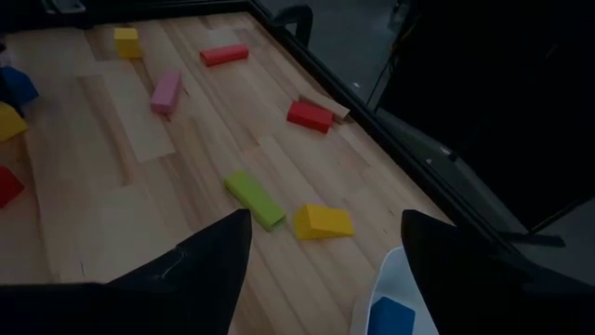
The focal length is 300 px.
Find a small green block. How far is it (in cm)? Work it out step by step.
Location: (243, 185)
Edges: (232, 174), (278, 224)
Apparent size = √((278 − 232)² + (224 − 174)²) = 68 px
Real size ≈ 7.6 cm
Depth = focal length × real size ÷ apparent size = 300 × 7.6 ÷ 68 = 33.5 cm
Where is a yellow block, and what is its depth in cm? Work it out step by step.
Location: (321, 222)
Edges: (294, 221), (350, 221)
Apparent size = 350 − 294 = 56 px
Real size ≈ 6.2 cm
Depth = focal length × real size ÷ apparent size = 300 × 6.2 ÷ 56 = 33.2 cm
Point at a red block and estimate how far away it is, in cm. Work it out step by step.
Location: (309, 115)
Edges: (289, 109), (331, 123)
Apparent size = √((331 − 289)² + (123 − 109)²) = 44 px
Real size ≈ 6.2 cm
Depth = focal length × real size ÷ apparent size = 300 × 6.2 ÷ 44 = 42.3 cm
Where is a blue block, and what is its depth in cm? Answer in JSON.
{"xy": [391, 315], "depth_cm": 25.0}
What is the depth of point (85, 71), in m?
0.409
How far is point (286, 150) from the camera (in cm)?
39.2
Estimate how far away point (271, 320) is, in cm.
26.1
